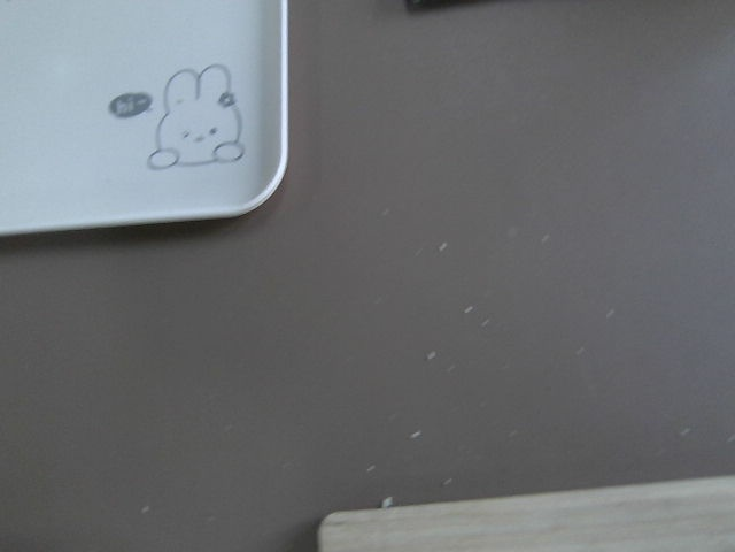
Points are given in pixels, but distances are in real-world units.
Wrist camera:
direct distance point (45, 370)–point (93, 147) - 13.9 cm
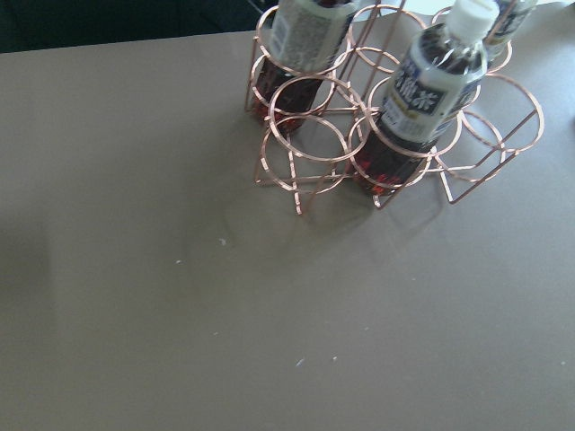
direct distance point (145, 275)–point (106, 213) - 7.4 cm
